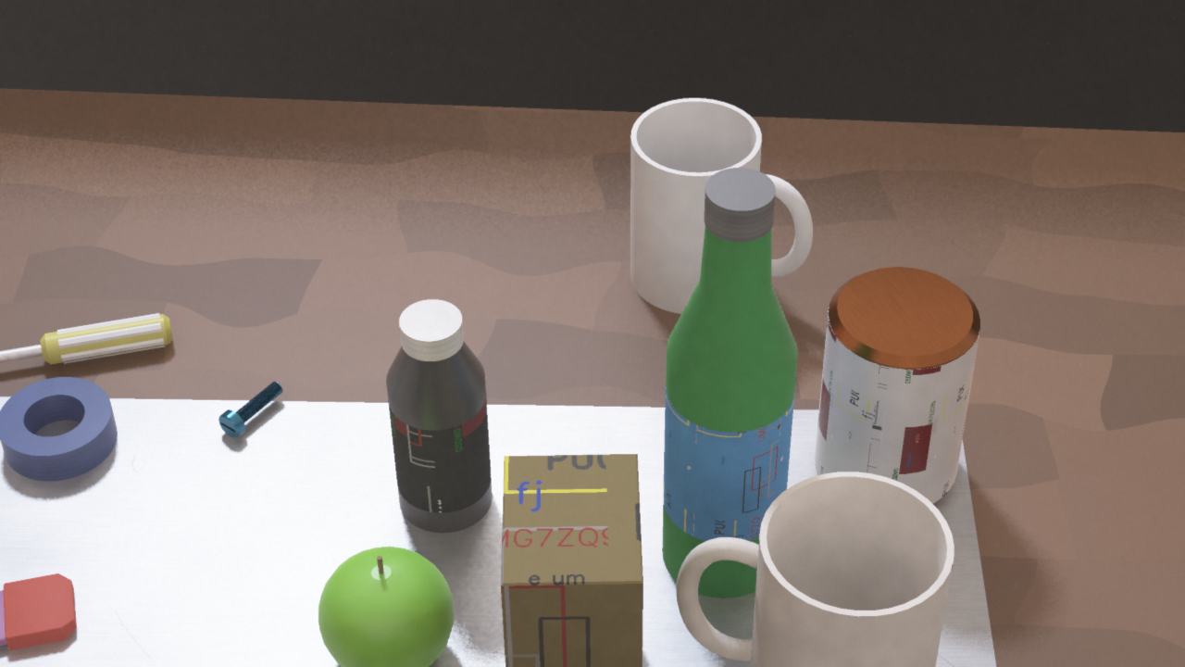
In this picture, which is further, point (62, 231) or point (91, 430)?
point (62, 231)

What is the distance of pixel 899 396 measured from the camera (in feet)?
3.15

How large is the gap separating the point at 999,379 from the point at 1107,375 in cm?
6.0

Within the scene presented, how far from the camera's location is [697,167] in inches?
45.40

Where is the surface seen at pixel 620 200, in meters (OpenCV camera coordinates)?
(0.017, -0.081, 1.216)

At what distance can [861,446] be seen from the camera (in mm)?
989

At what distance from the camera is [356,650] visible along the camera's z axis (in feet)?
2.98

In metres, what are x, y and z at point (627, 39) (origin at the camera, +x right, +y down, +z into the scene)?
(0.026, -0.216, 1.462)

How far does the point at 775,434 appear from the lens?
0.91m

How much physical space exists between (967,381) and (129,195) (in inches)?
21.34

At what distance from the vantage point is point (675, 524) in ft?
3.16

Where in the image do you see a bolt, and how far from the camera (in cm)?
(248,410), 106.6 cm

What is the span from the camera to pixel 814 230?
3.915 ft

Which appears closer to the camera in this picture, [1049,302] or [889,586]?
[889,586]

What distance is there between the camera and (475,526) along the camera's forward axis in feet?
3.33

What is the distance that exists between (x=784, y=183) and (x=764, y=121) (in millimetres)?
196

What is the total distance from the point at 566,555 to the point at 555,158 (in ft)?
1.51

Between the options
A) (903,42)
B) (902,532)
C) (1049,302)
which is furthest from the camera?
(903,42)
